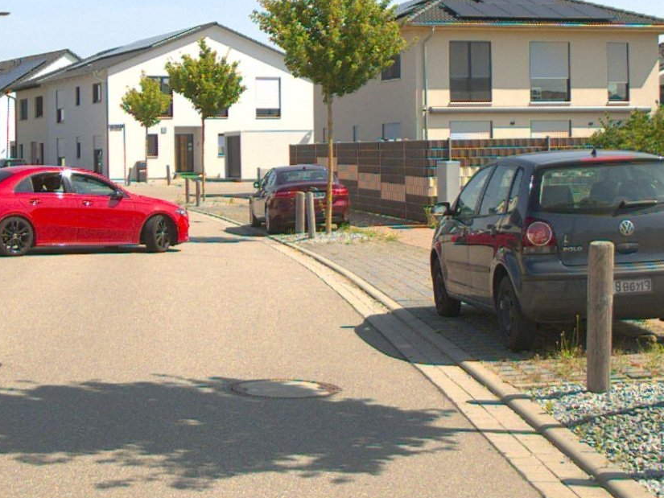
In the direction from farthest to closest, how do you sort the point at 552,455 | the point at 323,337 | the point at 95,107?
the point at 95,107
the point at 323,337
the point at 552,455

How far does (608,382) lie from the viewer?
27.3 ft

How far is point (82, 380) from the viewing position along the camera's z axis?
8.79 metres

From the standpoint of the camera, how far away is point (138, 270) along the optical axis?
18.2 metres

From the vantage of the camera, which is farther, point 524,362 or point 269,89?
point 269,89

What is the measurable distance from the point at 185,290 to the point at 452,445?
8579 mm

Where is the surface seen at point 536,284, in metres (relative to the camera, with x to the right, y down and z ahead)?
(1.51, 0.24, 9.85)

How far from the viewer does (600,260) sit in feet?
27.0

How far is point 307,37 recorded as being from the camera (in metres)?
26.8

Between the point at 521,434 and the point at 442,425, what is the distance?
0.46 metres

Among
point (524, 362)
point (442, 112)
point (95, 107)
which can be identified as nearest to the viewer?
point (524, 362)

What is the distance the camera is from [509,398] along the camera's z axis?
839cm

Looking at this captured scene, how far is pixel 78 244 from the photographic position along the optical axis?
21.3 m

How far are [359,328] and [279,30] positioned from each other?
1435 centimetres

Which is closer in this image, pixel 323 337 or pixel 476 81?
pixel 323 337

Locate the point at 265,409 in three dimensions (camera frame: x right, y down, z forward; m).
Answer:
(-0.41, 0.93, 7.94)

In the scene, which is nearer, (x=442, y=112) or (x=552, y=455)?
(x=552, y=455)

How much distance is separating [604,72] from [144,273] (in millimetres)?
34535

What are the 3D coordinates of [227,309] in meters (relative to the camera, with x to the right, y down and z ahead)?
(-1.08, 0.59, 13.39)

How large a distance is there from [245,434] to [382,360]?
114 inches

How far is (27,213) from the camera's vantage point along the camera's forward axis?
20.7 meters

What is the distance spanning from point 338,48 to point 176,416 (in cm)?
1868

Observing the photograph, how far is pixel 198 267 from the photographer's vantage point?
62.3ft
